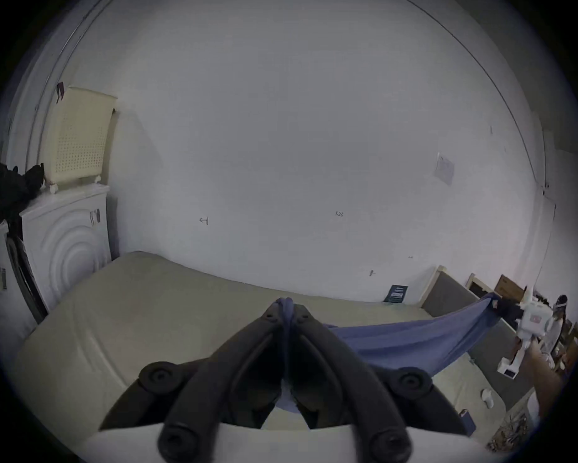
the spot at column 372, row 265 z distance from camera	97 cm.
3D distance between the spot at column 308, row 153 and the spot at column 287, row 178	15 cm.
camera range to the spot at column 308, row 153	76 cm.
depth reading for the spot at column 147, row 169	69 cm.
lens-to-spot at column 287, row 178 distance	78 cm.
